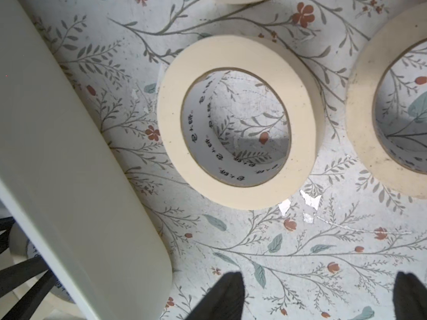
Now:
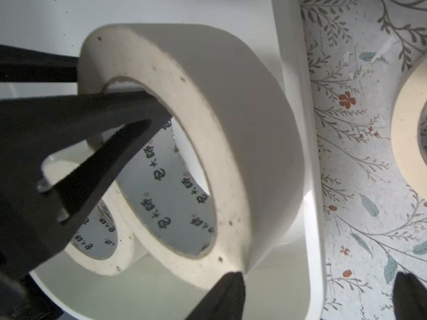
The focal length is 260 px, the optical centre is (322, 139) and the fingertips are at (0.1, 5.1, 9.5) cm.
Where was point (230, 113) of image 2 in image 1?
out of view
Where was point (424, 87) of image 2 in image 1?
[172, 107]
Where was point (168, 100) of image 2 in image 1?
out of view
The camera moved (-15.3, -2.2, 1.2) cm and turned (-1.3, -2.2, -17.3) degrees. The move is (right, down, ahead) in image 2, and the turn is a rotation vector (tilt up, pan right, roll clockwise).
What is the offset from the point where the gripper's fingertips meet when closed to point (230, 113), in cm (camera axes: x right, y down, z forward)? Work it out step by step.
In image 1: out of view, so can't triangulate
Estimated depth ~ 9.6 cm
Right of the camera = (x - centre x) * depth / focal length = (230 - 322) * 9.6 / 260 = -3.4 cm
Down from the camera = (y - centre y) * depth / focal length = (113 - 139) * 9.6 / 260 = -1.0 cm
From the fingertips = (right, down, depth) - fingertips = (-3.4, -1.0, 9.6) - (0.1, 5.1, 9.5) = (-3.5, -6.1, 0.1) cm
Would closing now pinch that exact spot? no
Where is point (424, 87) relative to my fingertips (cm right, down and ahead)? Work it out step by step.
In image 1: (172, 107)
Lens distortion: small
With the camera's turn undone = (172, 107) rotated by (1.3, 2.2, 17.3) degrees = (201, 61)
Disparity in x = 201 - 424 = -223 px
Pixels from centre = 201 - 322 = -121 px
Depth = (focal length * move right - pixels from centre * move ahead) / disparity = (260 * (-15.3) - (-121) * 1.2) / (-223) = (-3978 - (-145.2)) / (-223) = -3832.8 / (-223) = 17.2 cm
Right of the camera ~ 6.7 cm
Down from the camera ~ -3.2 cm
From the fingertips = (right, down, depth) - fingertips = (6.7, -3.2, 17.2) - (0.1, 5.1, 9.5) = (6.6, -8.3, 7.7) cm
Would closing now pinch that exact spot? no
